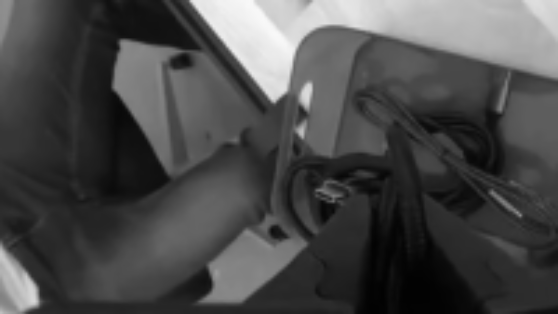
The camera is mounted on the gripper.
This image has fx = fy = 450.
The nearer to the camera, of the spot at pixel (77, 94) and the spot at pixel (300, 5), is the spot at pixel (300, 5).
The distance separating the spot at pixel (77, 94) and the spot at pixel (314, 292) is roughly 32.0in.
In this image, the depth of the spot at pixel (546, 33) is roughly 10.1in.
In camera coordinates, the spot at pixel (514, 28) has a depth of 10.4in.
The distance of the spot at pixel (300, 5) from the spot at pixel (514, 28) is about 6.0in.
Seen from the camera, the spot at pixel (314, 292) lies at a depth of 2.4in.
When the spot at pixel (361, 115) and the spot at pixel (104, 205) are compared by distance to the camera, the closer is the spot at pixel (361, 115).
